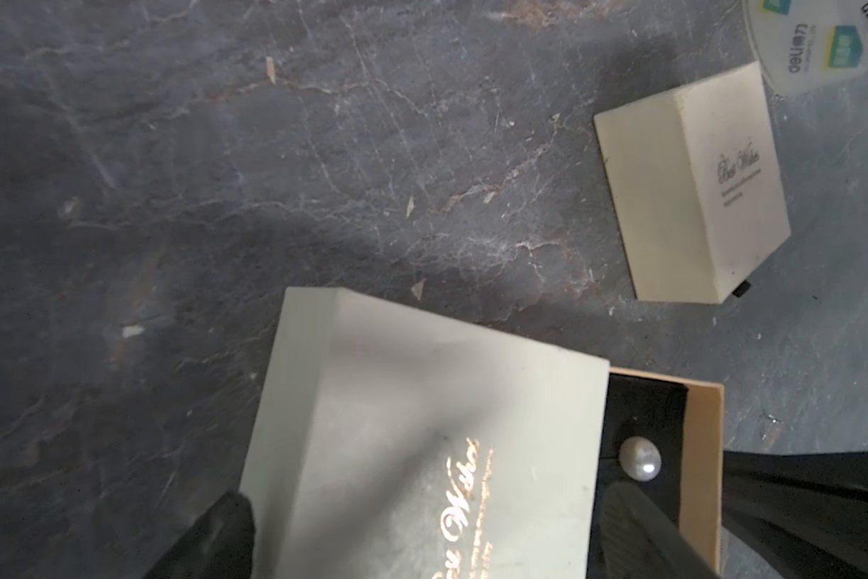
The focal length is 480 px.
Input: Between the earrings at (641,459) and the cream sleeve at (404,427), which lies closer to the gripper fingers? Reply in plain English.
Output: Between the earrings at (641,459) and the cream sleeve at (404,427), my fingertips are closest to the cream sleeve.
